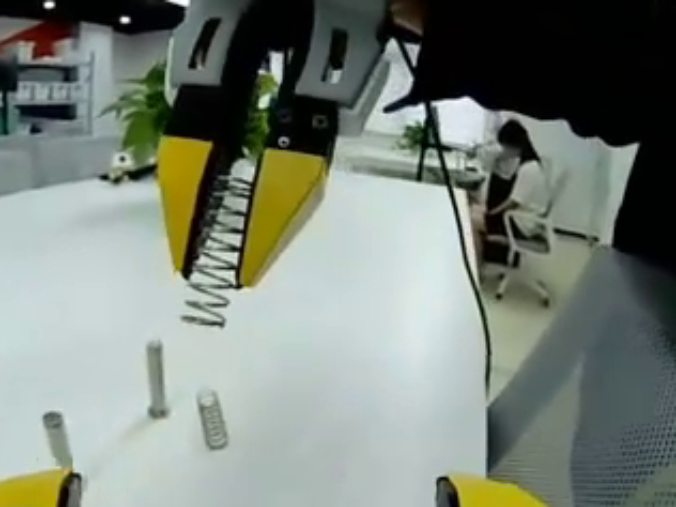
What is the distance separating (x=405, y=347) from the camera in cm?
45.0

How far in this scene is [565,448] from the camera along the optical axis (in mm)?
245

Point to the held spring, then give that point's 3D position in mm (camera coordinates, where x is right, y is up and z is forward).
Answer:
[214, 264], at (-42, -4, 150)

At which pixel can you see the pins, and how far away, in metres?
[157,377], 0.286 metres

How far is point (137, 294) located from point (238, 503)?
0.342 meters

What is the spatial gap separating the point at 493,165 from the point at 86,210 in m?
2.775

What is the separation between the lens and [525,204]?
285.6cm

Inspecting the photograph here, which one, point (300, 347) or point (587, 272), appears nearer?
point (587, 272)

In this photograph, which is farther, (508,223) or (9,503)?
(508,223)

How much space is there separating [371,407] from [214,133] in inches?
10.33

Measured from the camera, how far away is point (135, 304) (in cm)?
46.9

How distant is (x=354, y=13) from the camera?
0.161 meters

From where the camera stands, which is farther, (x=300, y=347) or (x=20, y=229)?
(x=20, y=229)

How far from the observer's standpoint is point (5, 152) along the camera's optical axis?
1881 mm

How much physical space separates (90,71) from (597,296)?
7.011m

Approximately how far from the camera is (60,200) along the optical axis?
1.013 meters

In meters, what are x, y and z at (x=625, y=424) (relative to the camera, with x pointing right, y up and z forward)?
(0.168, -0.093, 0.206)

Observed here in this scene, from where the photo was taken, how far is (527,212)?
276.4 cm

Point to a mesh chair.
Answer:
(664, 467)

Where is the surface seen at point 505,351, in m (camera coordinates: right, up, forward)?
(0.897, -0.503, 2.232)
